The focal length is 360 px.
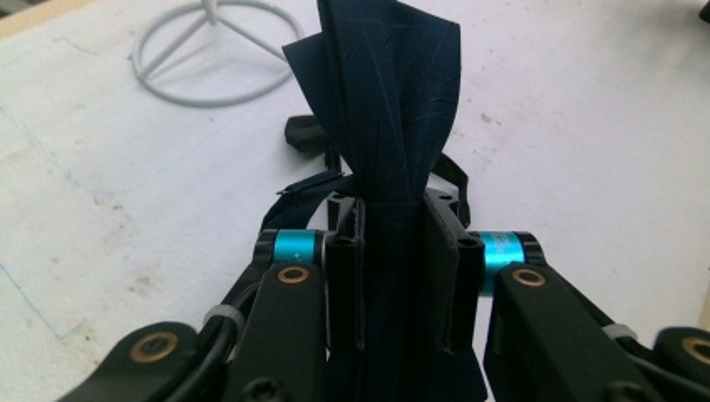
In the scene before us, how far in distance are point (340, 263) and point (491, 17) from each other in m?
0.348

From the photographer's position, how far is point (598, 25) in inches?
13.47

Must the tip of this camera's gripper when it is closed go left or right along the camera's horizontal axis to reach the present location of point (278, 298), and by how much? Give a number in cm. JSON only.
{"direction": "left", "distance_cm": 2.3}

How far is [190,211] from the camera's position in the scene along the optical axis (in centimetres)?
21.9

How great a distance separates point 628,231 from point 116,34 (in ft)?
1.352

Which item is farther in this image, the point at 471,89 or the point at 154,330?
the point at 471,89

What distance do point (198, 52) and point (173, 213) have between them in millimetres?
151

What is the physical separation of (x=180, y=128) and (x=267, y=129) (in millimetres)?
61

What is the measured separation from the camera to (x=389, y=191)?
98mm

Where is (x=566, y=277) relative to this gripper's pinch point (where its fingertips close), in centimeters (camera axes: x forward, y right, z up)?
(9.4, 11.2, -3.6)

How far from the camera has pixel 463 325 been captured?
0.259 feet

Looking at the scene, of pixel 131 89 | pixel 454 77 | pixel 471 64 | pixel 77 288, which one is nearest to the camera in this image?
pixel 454 77

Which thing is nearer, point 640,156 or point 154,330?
point 154,330

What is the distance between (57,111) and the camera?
25.6cm

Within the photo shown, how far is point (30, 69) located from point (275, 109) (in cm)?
19.4

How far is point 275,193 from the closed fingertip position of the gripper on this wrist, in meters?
0.130

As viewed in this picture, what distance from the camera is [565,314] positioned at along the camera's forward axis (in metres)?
0.061

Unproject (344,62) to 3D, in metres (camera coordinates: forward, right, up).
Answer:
(0.092, -0.003, 0.035)

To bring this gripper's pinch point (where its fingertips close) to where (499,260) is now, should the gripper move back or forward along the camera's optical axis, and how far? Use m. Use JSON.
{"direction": "back", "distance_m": 0.033}

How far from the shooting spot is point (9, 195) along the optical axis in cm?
22.0

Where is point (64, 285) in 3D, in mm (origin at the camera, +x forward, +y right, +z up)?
(193, -155, -45)

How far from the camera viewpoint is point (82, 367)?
0.566 feet

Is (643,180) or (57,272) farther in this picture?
(643,180)

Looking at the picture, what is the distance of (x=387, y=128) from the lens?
0.312 feet

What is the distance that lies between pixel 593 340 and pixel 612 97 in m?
0.308

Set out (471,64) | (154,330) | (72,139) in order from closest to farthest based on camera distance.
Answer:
(154,330) → (72,139) → (471,64)

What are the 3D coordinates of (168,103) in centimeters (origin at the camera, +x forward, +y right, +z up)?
(26.6, -13.7, 7.2)
